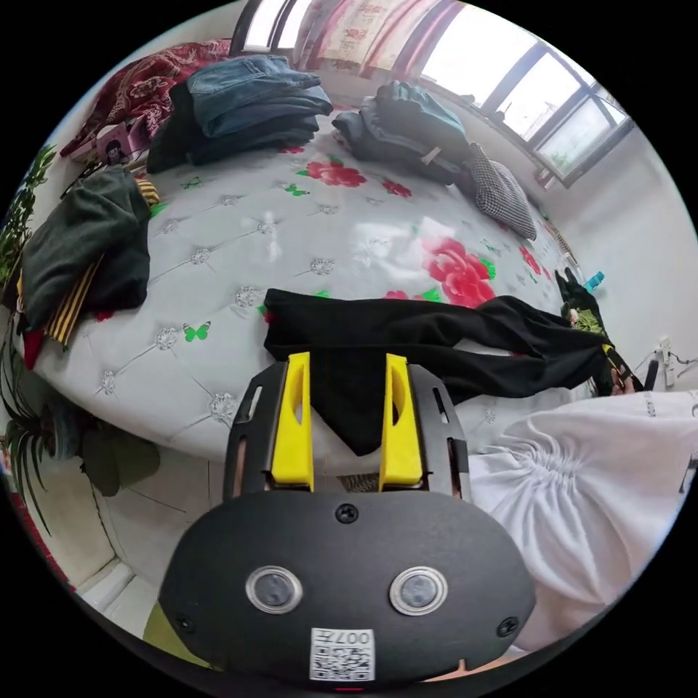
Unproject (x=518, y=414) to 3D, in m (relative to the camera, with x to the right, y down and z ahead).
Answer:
(0.307, 0.108, 0.291)

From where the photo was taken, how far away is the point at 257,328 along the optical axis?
22.3 cm

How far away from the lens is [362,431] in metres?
0.221

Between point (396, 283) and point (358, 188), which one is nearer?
point (396, 283)

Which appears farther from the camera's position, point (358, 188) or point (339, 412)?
point (358, 188)

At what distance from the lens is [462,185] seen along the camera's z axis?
499 millimetres

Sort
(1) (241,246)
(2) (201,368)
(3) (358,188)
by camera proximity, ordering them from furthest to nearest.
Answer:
1. (3) (358,188)
2. (1) (241,246)
3. (2) (201,368)

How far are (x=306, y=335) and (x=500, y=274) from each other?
1.585 ft

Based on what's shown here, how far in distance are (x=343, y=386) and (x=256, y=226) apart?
0.275 m

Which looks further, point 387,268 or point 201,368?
point 387,268

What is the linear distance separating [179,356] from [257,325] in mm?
101

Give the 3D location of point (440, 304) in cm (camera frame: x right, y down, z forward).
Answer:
(13.9, -7.9, 29.8)

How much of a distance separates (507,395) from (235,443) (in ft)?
1.251

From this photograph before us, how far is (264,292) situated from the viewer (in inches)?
9.36

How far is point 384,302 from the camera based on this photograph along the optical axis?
0.276 metres

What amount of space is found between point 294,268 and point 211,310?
12.2cm

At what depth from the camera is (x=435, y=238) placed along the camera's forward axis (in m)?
0.363

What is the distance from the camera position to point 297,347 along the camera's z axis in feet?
0.754

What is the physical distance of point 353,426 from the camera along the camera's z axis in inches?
8.76

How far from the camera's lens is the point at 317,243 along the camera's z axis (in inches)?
11.05

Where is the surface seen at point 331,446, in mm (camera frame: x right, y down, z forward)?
(-23, 100, 212)

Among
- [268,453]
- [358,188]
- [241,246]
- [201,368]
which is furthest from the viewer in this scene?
[358,188]

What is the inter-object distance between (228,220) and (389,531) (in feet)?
1.295
